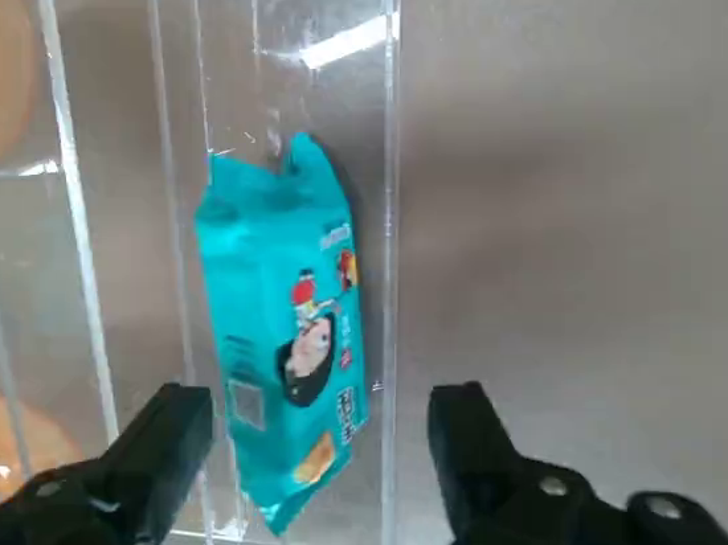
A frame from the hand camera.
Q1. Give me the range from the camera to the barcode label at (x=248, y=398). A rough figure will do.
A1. Maybe 6 inches.

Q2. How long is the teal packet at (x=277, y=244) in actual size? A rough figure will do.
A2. 4 inches, roughly.

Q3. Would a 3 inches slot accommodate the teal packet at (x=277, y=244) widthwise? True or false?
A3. True.

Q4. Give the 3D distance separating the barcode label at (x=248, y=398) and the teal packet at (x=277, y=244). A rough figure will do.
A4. roughly 2 inches

